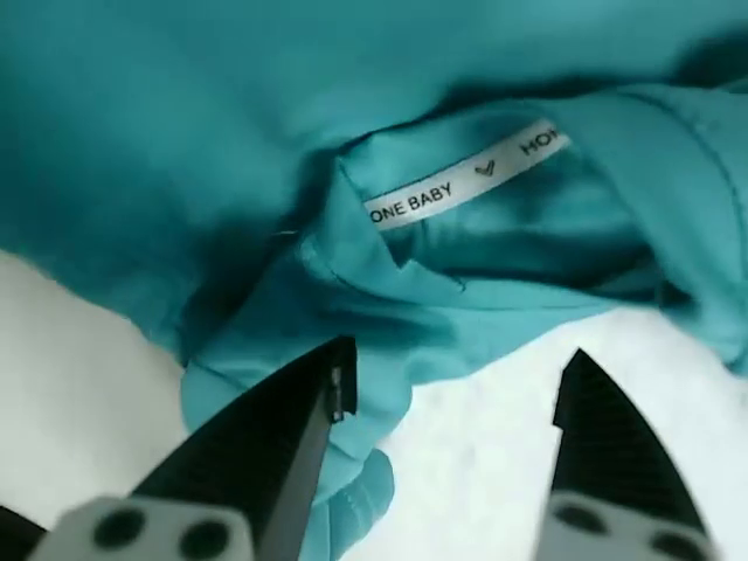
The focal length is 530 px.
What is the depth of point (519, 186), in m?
0.146
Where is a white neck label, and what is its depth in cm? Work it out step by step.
Position in the image: (479, 174)
Edges: (461, 161), (478, 196)
Span in the image = √((478 − 461)² + (196 − 161)²) = 39 px
Physical span ≈ 1.1 cm
Depth = focal length × physical span / span in the image = 530 × 1.1 / 39 = 14.9 cm
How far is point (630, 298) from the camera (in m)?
0.150
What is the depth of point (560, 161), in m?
0.142
